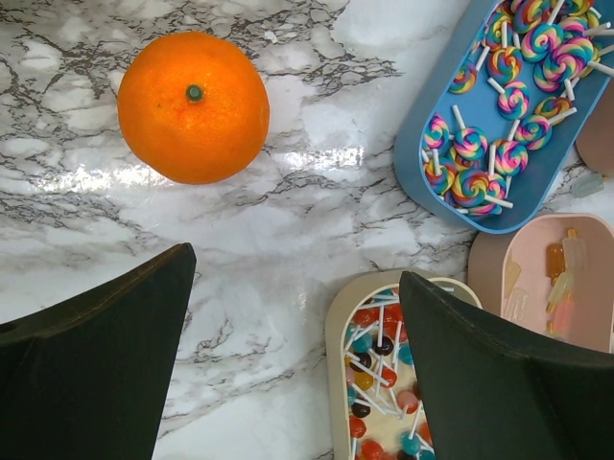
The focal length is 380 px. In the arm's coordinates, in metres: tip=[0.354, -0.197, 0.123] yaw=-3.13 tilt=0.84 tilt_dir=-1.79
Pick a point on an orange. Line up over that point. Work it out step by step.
Orange: pixel (193, 103)
Going straight down, the gripper lands at: (260, 252)
Error right in the picture: about -0.038 m
Error up in the picture: about 0.076 m
Picture right, in the arm's axes = (cos(yaw), sin(yaw)) = (cos(-3.13), sin(-3.13)) = (-1.000, -0.012)
Picture up, in the arm's axes = (-sin(yaw), cos(yaw)) = (0.012, -1.000)
Move = error right * picture right + error up * picture up = -0.038 * (-1.000, -0.012) + 0.076 * (0.012, -1.000) = (0.039, -0.076) m
Goal = tip + move = (0.354, -0.197) + (0.039, -0.076) = (0.393, -0.273) m
Length of the move = sqrt(0.039^2 + (-0.076)^2) = 0.085 m
Lined up already (within 0.02 m)? 0.085 >= 0.02, so no
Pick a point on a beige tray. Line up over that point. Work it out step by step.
Beige tray: pixel (385, 428)
Going straight down, the gripper lands at: (260, 252)
Error right in the picture: about 0.091 m
Error up in the picture: about -0.136 m
Picture right, in the arm's axes = (cos(yaw), sin(yaw)) = (cos(-3.13), sin(-3.13)) = (-1.000, -0.012)
Picture up, in the arm's axes = (-sin(yaw), cos(yaw)) = (0.012, -1.000)
Move = error right * picture right + error up * picture up = 0.091 * (-1.000, -0.012) + (-0.136) * (0.012, -1.000) = (-0.093, 0.135) m
Goal = tip + move = (0.354, -0.197) + (-0.093, 0.135) = (0.261, -0.062) m
Length of the move = sqrt((-0.093)^2 + 0.135^2) = 0.164 m
Lined up already (within 0.02 m)? 0.164 >= 0.02, so no
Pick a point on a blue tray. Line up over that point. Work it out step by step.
Blue tray: pixel (476, 104)
Going straight down, the gripper lands at: (260, 252)
Error right in the picture: about 0.156 m
Error up in the picture: about 0.104 m
Picture right, in the arm's axes = (cos(yaw), sin(yaw)) = (cos(-3.13), sin(-3.13)) = (-1.000, -0.012)
Picture up, in the arm's axes = (-sin(yaw), cos(yaw)) = (0.012, -1.000)
Move = error right * picture right + error up * picture up = 0.156 * (-1.000, -0.012) + 0.104 * (0.012, -1.000) = (-0.155, -0.106) m
Goal = tip + move = (0.354, -0.197) + (-0.155, -0.106) = (0.199, -0.303) m
Length of the move = sqrt((-0.155)^2 + (-0.106)^2) = 0.188 m
Lined up already (within 0.02 m)? 0.188 >= 0.02, so no
